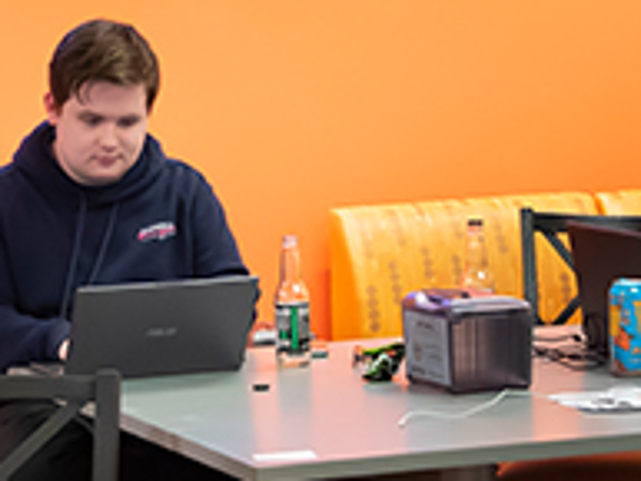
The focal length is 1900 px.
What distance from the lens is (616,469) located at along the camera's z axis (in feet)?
12.3

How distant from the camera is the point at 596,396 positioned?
10.2ft

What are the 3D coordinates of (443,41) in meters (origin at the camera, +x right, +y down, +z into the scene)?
(0.34, -0.55, 5.33)

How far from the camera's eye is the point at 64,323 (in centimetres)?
360

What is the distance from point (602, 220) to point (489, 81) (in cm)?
170

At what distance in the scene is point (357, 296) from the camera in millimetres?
5041

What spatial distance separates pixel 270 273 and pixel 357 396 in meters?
2.00

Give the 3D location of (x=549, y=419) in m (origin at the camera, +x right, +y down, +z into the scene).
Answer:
(0.35, 0.27, 2.93)

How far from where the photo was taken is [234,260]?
392cm

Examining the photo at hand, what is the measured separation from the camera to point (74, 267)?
3738mm

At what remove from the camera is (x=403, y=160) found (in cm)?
531

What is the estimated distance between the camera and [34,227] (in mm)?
3728

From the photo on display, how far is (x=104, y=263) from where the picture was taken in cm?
376

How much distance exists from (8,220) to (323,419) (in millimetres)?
1007

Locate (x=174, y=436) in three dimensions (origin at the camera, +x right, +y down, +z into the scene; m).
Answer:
(-0.22, 0.30, 2.88)
